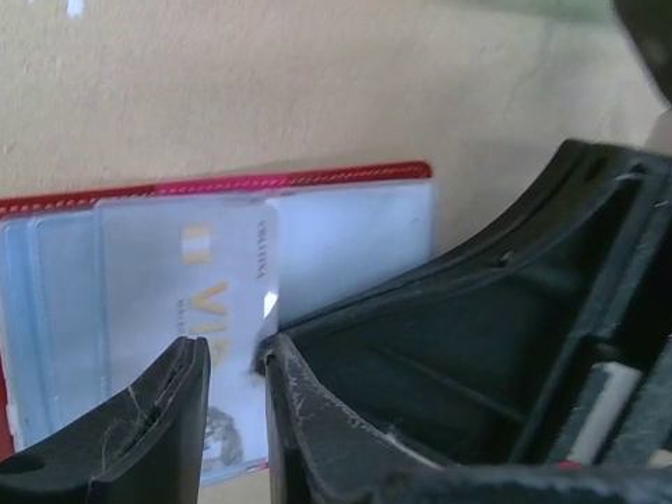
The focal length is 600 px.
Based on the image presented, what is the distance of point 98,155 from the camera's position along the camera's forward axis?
6.51 inches

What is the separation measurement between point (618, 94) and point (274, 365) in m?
0.237

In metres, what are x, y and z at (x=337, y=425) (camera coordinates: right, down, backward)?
(0.000, 0.025, -0.088)

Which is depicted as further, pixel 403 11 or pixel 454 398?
pixel 403 11

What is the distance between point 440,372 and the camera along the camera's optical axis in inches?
7.15

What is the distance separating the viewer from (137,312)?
0.566 feet

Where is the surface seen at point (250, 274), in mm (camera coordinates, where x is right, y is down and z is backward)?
(-27, 7, -189)

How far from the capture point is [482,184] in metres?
0.250

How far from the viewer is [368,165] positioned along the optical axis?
0.217 m

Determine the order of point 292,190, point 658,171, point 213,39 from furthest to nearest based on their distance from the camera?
1. point 292,190
2. point 213,39
3. point 658,171

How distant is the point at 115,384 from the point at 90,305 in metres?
0.025

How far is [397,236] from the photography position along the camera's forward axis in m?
0.224

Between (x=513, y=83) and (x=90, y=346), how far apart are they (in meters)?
0.190

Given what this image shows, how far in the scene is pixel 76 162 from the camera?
6.39 inches

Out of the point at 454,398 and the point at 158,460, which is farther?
the point at 454,398

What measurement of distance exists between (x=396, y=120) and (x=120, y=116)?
0.099 meters

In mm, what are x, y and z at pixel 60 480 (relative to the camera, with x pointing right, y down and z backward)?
(-29, 24, -60)

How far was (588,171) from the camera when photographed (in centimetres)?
17.0

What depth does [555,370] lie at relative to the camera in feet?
0.541

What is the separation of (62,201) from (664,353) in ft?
0.526

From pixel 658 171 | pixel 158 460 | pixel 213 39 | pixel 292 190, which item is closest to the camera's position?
pixel 158 460

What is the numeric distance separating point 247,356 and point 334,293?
0.038 meters

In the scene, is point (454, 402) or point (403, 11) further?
point (403, 11)
